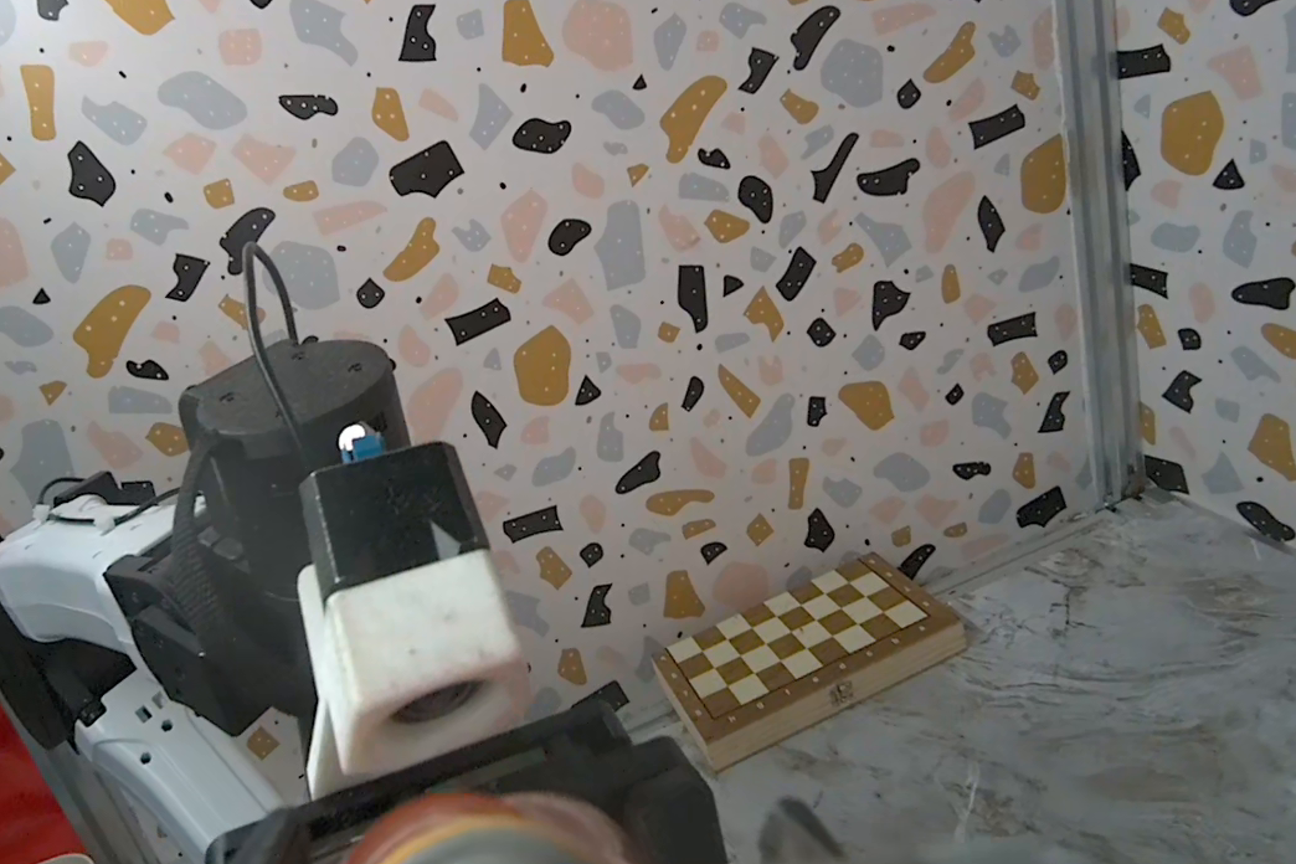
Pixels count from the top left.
What depth would a depth sensor at the camera report for the folded chessboard located at (805, 639)? Measure in m. Just the number.
Answer: 0.733
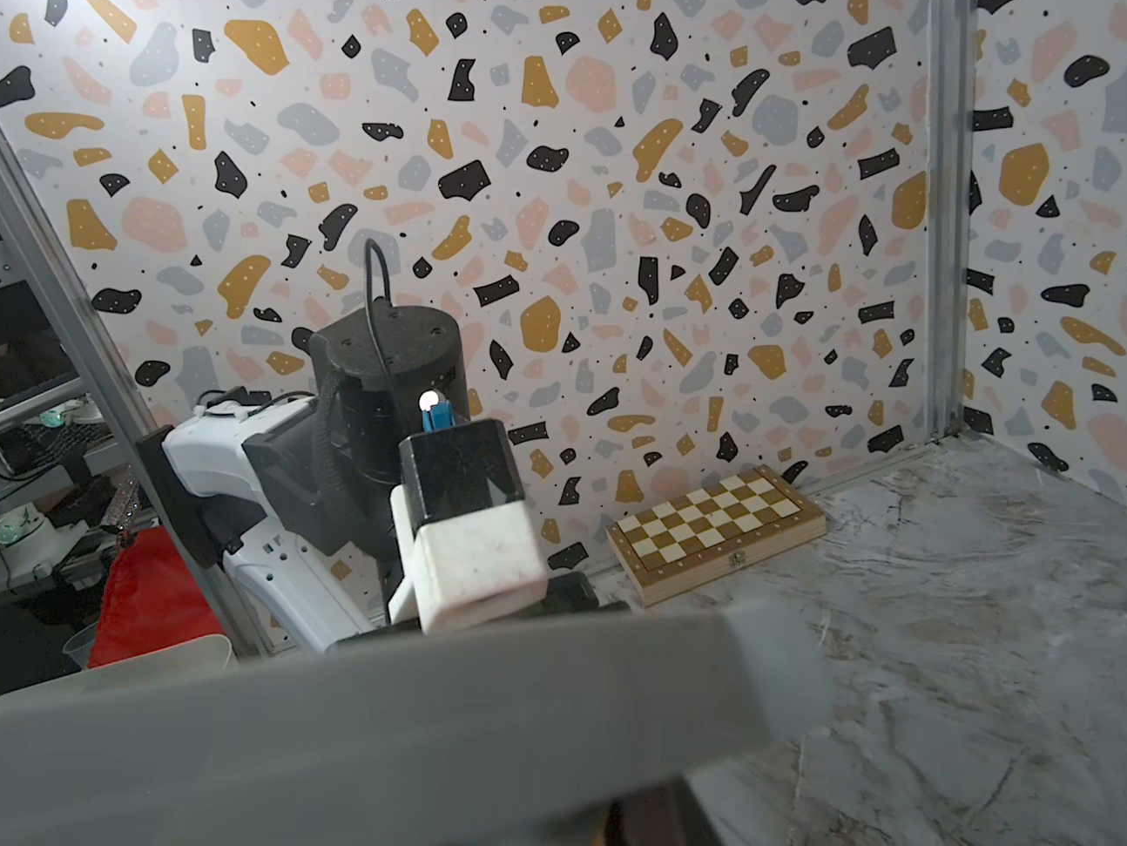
What depth would a depth sensor at the camera report for the folded chessboard located at (721, 531)? Measure in m. Just the number.
Answer: 0.725
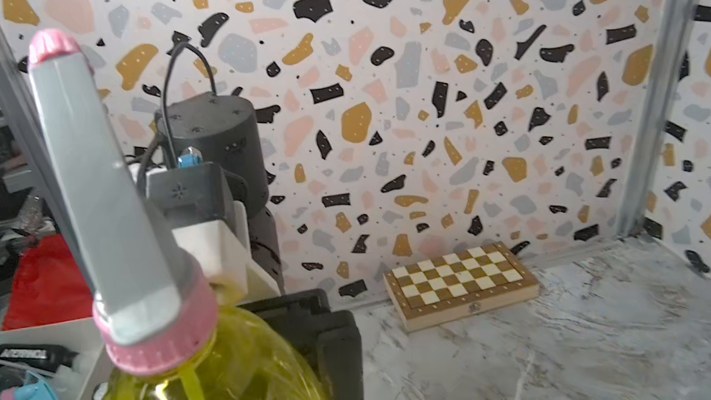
What depth would a depth sensor at the camera report for the folded chessboard located at (462, 282)? Measure in m. Just the number.
Answer: 0.765
